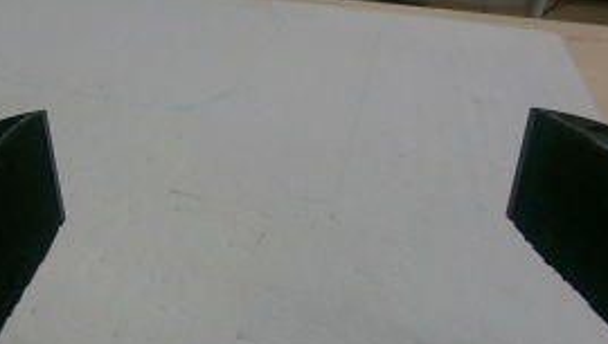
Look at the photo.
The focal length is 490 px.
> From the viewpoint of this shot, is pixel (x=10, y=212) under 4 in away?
Yes
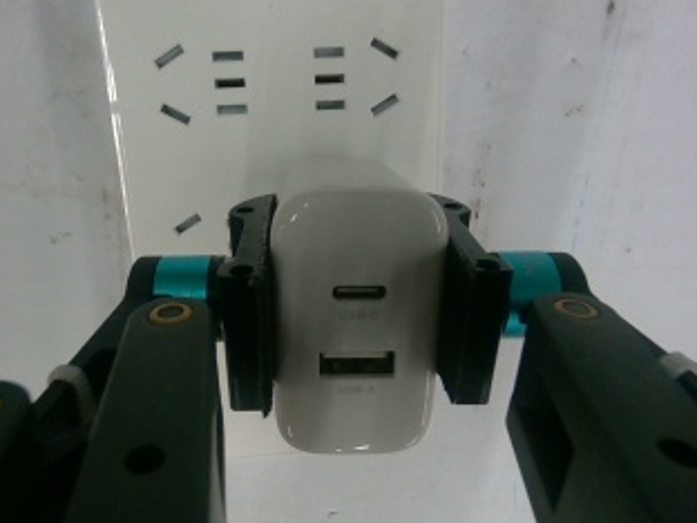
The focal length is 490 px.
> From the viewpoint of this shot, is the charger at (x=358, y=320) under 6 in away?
Yes
